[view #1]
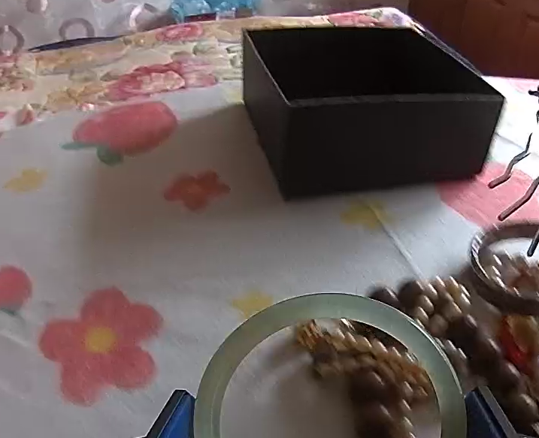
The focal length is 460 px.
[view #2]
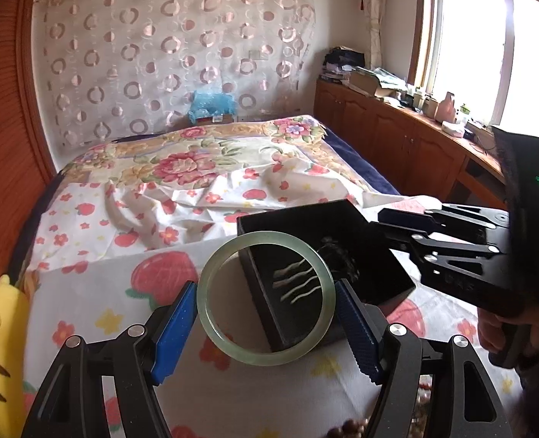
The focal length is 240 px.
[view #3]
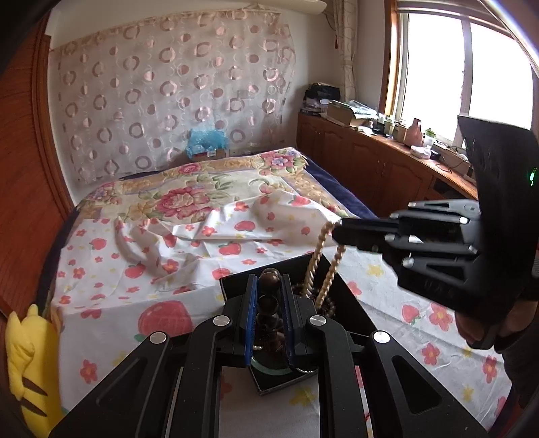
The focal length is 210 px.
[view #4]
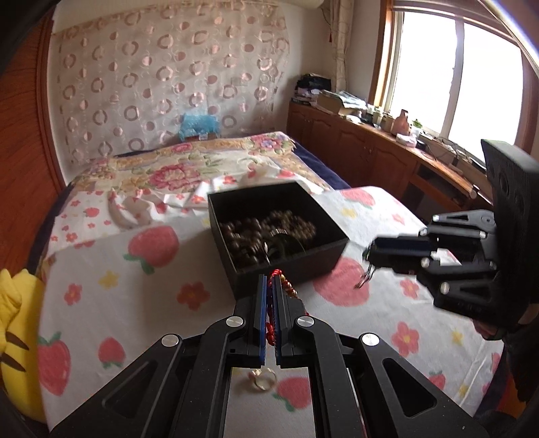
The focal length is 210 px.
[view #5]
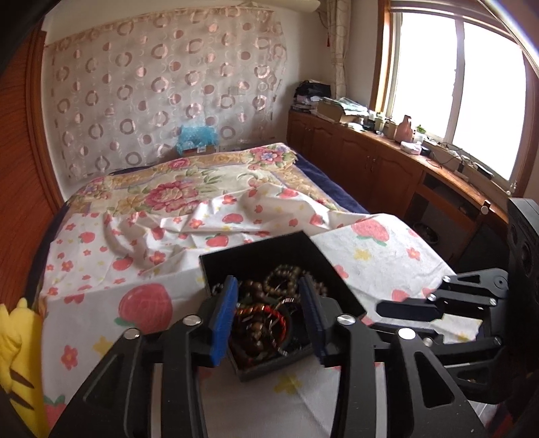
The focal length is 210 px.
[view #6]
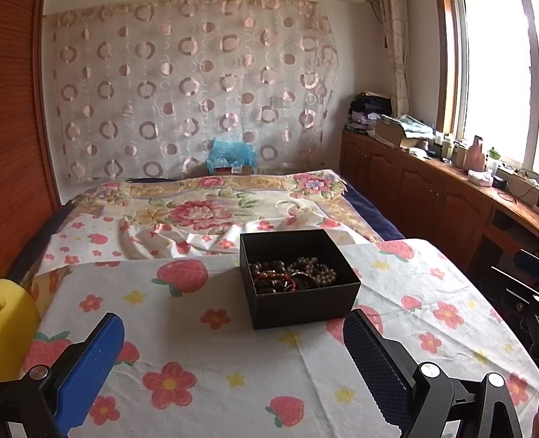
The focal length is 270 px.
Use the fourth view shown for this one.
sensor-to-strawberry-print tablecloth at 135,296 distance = 18.8 cm.
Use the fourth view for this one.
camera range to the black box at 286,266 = 18.8 cm.
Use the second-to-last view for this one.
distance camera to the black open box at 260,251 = 23.3 cm.
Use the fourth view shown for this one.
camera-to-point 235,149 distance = 120.6 cm.
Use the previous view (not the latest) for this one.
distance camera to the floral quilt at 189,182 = 99.3 cm.
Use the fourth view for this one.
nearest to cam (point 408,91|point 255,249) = Point 255,249.
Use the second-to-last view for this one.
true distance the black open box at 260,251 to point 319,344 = 16.5 cm.
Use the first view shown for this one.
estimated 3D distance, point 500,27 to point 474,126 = 168.9 cm.
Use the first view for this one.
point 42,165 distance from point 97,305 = 13.9 cm.
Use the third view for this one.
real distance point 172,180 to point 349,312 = 113.5 cm.
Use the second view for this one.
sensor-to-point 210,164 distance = 95.7 cm.
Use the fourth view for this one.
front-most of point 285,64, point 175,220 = Point 175,220.
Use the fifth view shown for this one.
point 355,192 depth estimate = 150.0 cm.
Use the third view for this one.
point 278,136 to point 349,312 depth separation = 178.8 cm.
